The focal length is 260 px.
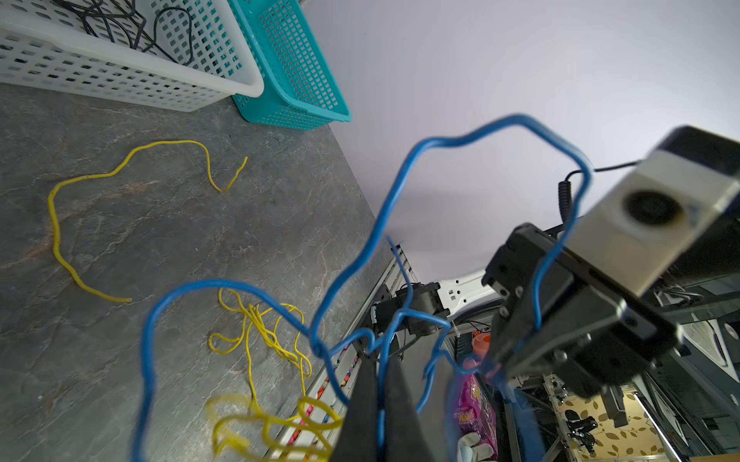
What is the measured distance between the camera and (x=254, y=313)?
0.327 metres

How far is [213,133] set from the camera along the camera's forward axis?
0.379m

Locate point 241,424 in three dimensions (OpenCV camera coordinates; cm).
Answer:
(-13.8, 19.1, 26.9)

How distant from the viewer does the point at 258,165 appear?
433 millimetres

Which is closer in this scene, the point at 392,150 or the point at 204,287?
the point at 204,287

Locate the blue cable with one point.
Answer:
[448,139]

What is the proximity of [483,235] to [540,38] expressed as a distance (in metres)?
0.464

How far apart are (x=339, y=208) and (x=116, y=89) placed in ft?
1.315

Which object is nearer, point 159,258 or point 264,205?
point 159,258

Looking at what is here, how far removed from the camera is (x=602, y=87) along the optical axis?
594 mm

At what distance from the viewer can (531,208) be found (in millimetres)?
705

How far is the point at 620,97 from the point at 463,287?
0.556 meters

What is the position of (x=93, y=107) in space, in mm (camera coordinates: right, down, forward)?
(-287, -114, 265)

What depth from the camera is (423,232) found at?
0.809 metres

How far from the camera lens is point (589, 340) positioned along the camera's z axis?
0.549 ft

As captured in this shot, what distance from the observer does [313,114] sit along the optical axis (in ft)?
1.478

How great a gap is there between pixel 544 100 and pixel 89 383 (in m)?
0.861

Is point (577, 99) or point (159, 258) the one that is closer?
point (159, 258)
